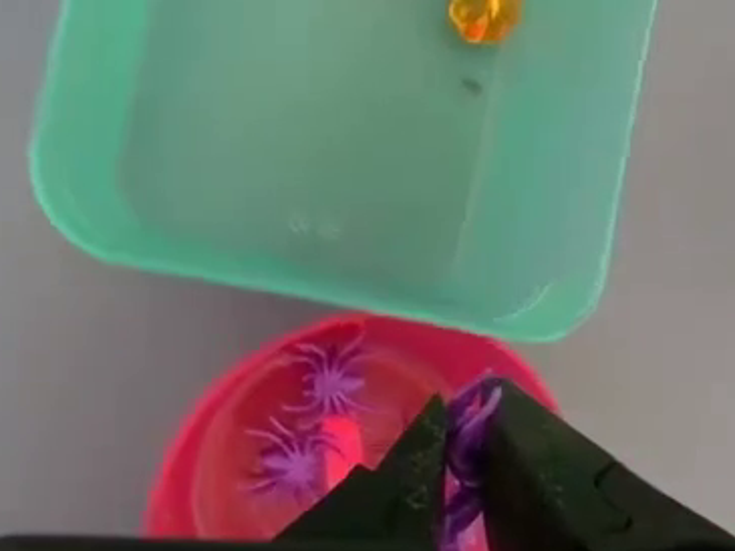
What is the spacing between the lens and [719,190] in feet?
0.834

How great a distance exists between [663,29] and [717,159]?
5.5 cm

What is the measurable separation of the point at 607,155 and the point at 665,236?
10.1 centimetres

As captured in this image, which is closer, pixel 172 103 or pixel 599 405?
pixel 172 103

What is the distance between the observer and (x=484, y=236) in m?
0.213

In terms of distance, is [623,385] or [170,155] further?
[623,385]

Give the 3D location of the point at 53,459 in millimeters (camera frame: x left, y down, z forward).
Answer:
(90, 53, 186)

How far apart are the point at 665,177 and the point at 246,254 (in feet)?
0.525

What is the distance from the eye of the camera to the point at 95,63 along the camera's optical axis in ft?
0.468

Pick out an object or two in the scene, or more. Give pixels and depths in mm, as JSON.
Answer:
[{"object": "purple spider", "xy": [472, 415], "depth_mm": 90}]

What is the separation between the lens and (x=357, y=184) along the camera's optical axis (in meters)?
0.207

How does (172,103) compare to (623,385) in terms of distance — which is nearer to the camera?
(172,103)

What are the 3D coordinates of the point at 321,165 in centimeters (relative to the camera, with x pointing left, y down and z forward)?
(1.4, -3.4, 20.3)

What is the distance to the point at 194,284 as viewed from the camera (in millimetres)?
195

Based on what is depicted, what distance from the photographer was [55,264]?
183mm

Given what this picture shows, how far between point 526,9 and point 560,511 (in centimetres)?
19.1

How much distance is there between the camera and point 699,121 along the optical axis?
25.0cm

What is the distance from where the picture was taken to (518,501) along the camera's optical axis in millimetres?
69
